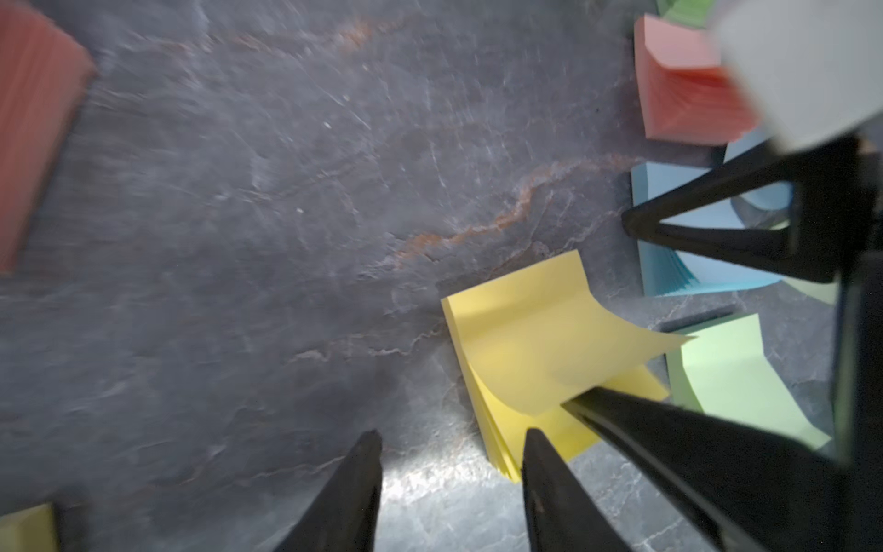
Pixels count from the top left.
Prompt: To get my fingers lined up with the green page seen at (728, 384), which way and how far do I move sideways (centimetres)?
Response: right by 16.5cm

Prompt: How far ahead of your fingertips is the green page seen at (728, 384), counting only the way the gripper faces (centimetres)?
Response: 7.1cm

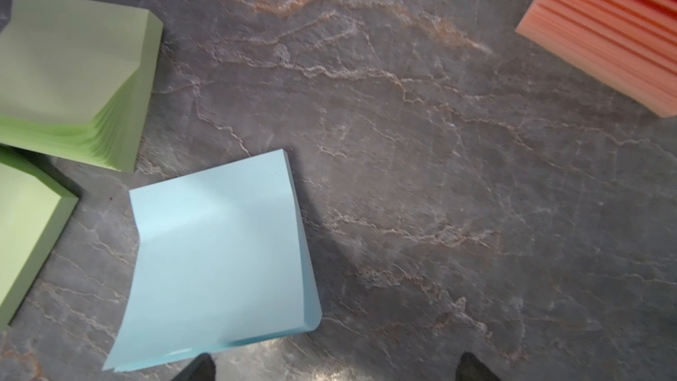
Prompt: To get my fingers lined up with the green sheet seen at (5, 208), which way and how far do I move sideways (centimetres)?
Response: left by 16.5cm

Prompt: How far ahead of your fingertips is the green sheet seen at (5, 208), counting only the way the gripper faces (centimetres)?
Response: 6.1cm

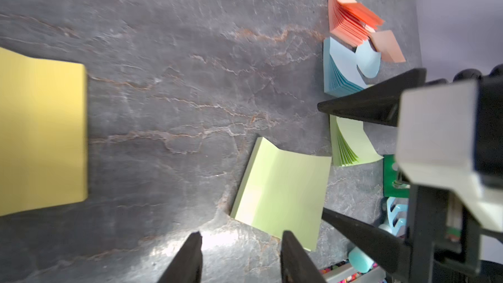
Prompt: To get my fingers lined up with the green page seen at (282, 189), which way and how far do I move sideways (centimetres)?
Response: right by 4.2cm

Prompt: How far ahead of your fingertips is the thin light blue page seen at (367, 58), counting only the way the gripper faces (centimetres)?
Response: 31.4cm

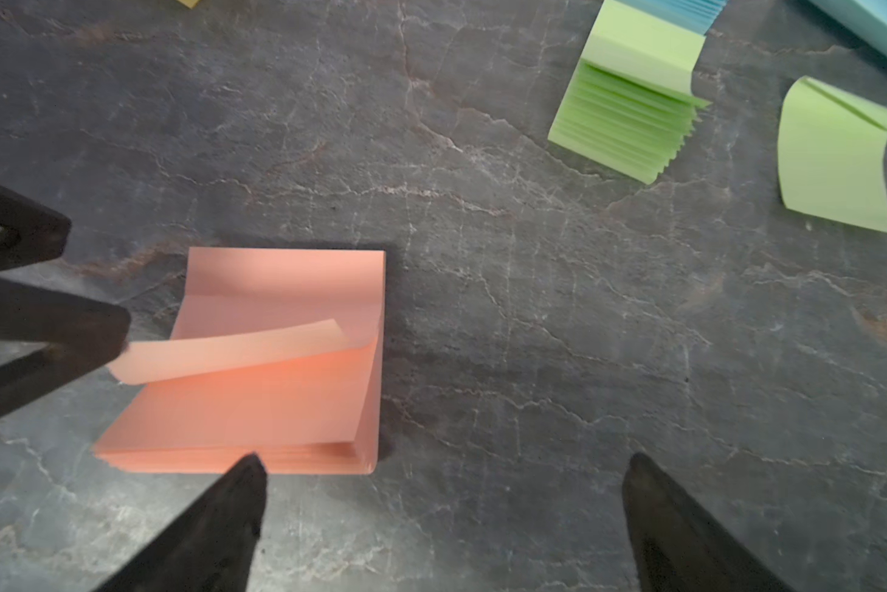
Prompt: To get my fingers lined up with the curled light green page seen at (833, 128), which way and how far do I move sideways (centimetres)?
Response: right by 18.7cm

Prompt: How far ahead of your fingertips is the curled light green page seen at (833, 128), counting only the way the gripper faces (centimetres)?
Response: 13.9cm

